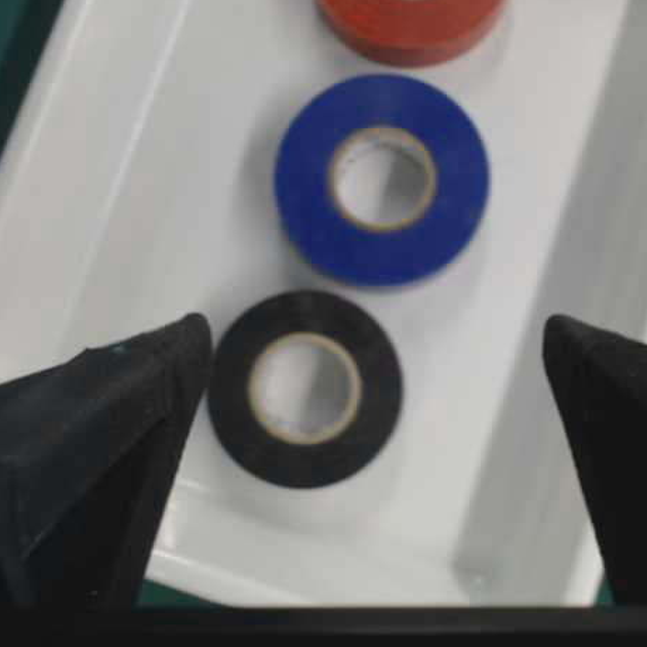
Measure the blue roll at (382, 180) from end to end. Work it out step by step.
Actual size: about 7.4 cm
Opposite edges: (275, 180), (488, 180)
Apparent size = 488 - 275 = 213 px
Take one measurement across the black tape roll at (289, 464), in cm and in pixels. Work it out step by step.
Actual size: about 6.5 cm
Opposite edges: (305, 292), (305, 487)
Apparent size = 487 - 292 = 195 px
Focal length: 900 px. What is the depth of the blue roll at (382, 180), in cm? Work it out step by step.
Depth = focal length * actual size / apparent size = 900 * 7.4 / 213 = 31.3 cm
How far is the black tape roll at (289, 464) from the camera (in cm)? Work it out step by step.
Depth = focal length * actual size / apparent size = 900 * 6.5 / 195 = 30.0 cm
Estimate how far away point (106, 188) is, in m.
0.333
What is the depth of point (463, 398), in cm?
32.3
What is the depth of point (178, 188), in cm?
33.6
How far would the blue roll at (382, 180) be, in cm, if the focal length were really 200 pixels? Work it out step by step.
Depth = focal length * actual size / apparent size = 200 * 7.4 / 213 = 6.9 cm
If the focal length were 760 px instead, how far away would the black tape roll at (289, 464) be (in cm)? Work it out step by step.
Depth = focal length * actual size / apparent size = 760 * 6.5 / 195 = 25.3 cm
